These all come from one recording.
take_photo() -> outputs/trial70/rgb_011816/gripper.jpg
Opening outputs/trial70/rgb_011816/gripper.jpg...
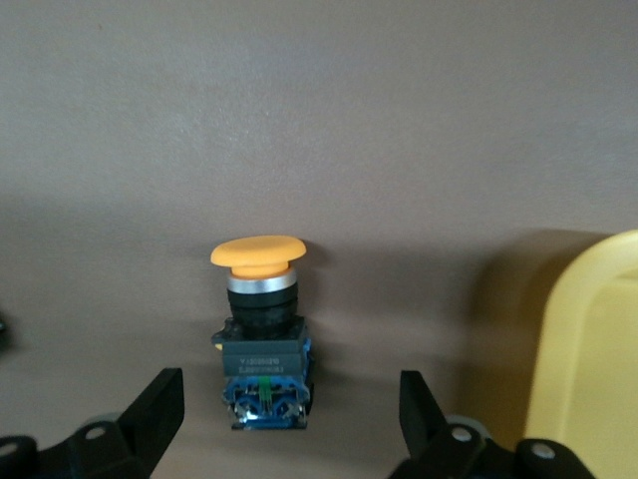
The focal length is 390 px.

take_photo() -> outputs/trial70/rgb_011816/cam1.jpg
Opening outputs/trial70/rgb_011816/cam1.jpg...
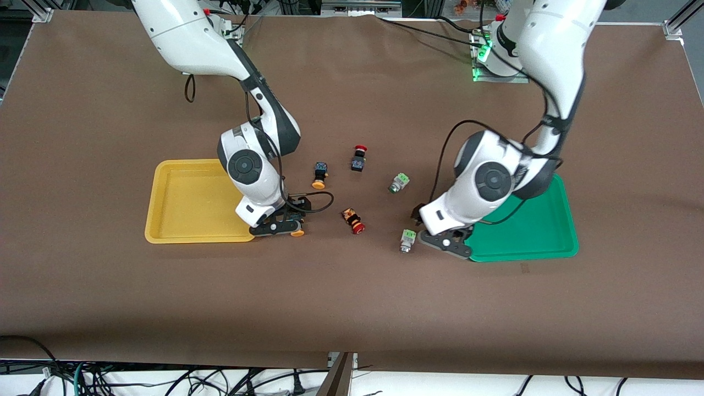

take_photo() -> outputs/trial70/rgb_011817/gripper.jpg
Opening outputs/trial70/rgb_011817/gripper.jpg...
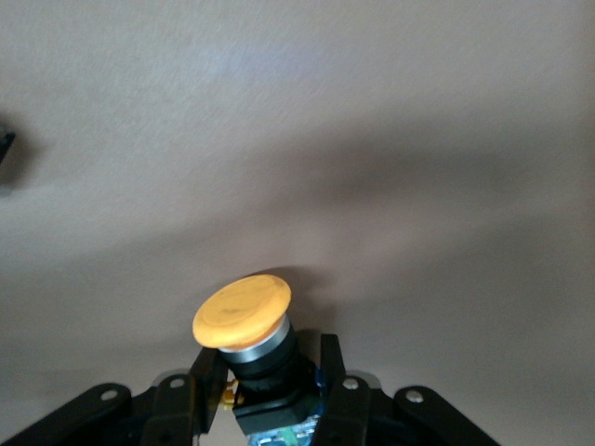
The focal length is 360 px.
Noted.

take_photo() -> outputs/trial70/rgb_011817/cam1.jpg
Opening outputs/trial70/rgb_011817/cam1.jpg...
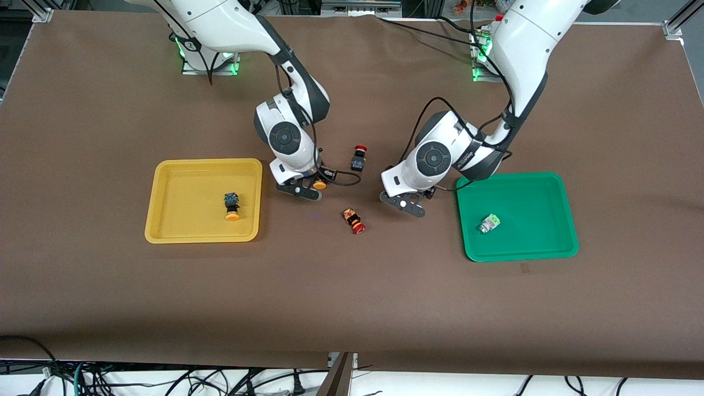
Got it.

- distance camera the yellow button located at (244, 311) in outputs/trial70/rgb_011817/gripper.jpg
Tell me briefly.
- 13.5 cm or so.
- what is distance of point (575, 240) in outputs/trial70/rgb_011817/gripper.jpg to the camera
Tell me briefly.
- That's 14.7 cm.
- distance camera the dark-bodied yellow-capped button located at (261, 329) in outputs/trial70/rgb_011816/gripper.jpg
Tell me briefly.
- Close to 15.6 cm.
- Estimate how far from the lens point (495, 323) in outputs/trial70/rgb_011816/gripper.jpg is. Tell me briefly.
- The camera is 17.4 cm from point (495, 323) in outputs/trial70/rgb_011816/gripper.jpg.
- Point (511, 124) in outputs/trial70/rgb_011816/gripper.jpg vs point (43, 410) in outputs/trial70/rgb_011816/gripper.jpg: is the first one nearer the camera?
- Yes
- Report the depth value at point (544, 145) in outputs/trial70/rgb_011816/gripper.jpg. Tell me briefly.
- The depth is 16.5 cm.
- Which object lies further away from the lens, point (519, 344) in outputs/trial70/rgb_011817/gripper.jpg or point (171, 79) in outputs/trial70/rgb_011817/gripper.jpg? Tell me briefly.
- Point (519, 344) in outputs/trial70/rgb_011817/gripper.jpg is further.
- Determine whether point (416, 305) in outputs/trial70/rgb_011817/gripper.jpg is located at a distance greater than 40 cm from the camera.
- No
